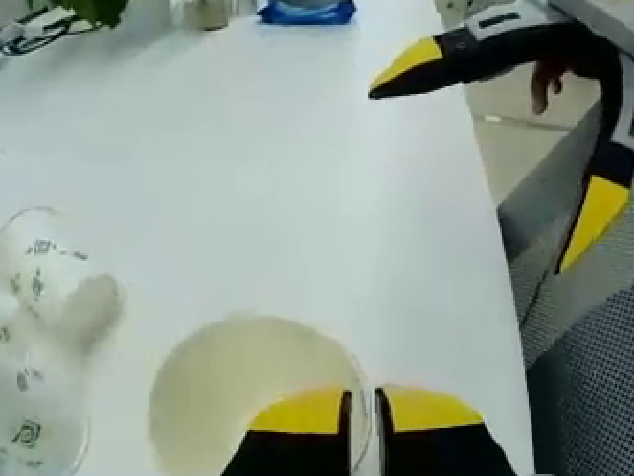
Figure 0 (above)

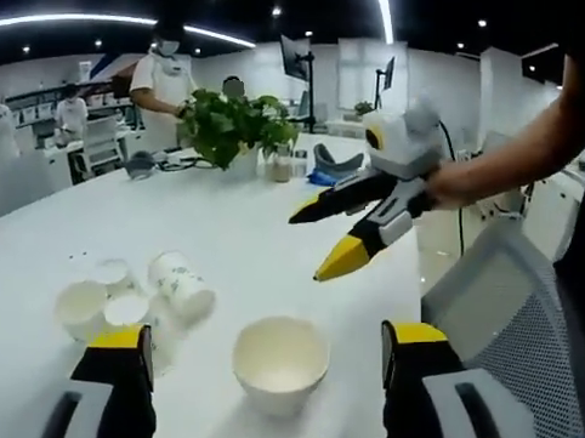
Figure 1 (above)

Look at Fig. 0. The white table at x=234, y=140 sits 406 mm from the camera.
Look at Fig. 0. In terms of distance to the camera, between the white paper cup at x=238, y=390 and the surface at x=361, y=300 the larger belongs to the surface at x=361, y=300.
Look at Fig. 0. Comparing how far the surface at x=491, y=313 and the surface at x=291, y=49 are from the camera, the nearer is the surface at x=491, y=313.
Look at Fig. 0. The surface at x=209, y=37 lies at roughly 629 mm from the camera.
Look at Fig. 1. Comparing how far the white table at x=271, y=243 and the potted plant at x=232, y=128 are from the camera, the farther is the potted plant.
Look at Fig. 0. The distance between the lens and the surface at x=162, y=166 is 379 mm.
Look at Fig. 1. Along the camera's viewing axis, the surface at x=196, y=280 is 304 mm out.
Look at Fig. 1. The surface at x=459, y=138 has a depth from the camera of 3753 mm.
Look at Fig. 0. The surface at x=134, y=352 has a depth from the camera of 245 mm.
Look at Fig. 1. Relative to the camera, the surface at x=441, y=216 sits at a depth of 2602 mm.
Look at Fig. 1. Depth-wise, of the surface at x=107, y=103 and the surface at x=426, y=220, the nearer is the surface at x=426, y=220.
